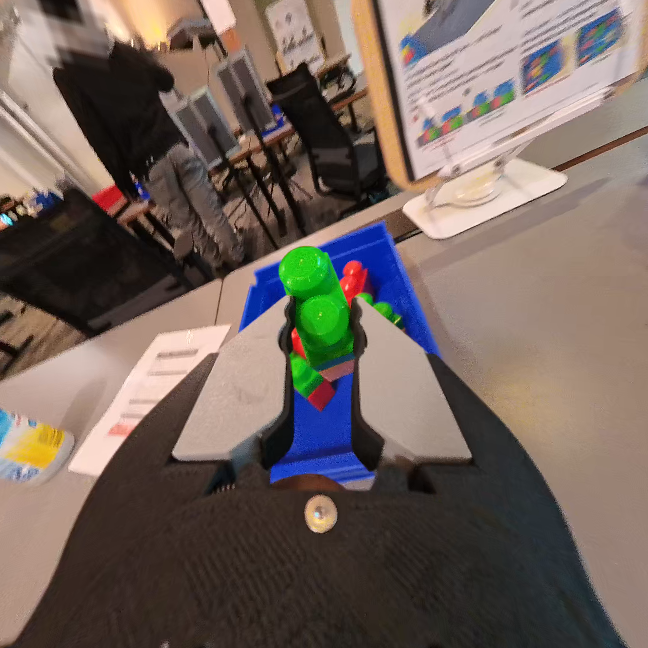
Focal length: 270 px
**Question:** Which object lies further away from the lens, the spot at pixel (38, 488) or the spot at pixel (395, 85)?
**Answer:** the spot at pixel (38, 488)

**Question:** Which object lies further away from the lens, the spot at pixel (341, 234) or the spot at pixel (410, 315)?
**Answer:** the spot at pixel (341, 234)

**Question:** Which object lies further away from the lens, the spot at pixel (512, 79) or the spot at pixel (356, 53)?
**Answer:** the spot at pixel (356, 53)

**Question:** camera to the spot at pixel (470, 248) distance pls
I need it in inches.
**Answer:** 16.8 inches

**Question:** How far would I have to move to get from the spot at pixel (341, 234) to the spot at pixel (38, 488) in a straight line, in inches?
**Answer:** 28.2 inches

